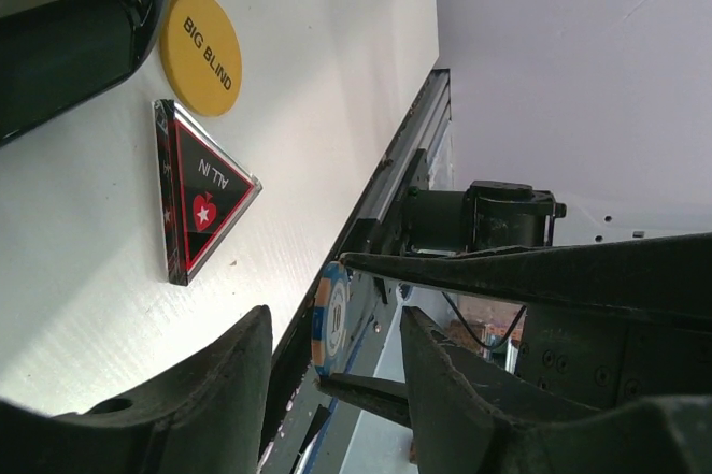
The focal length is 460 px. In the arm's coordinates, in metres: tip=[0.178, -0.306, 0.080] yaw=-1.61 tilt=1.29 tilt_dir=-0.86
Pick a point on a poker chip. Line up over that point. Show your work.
Poker chip: at (331, 317)
Where the gripper would land: (336, 314)
Offset right in the picture: about 0.002 m
Offset up in the picture: about -0.002 m
Picture right, in the arm's axes = (cos(yaw), sin(yaw)) = (cos(-1.61), sin(-1.61)) = (-0.039, -0.999)
Picture up, in the arm's axes = (-sin(yaw), cos(yaw)) = (0.999, -0.039)
Move = offset right * picture right + offset up * picture up = 0.002 * (-0.039, -0.999) + (-0.002) * (0.999, -0.039) = (-0.002, -0.002) m
New position = tip + move = (0.178, -0.306) + (-0.002, -0.002) = (0.176, -0.308) m
Length of the move = sqrt((-0.002)^2 + (-0.002)^2) = 0.003 m
Lined up to begin with (within 0.02 m)? 0.003 < 0.02, so yes
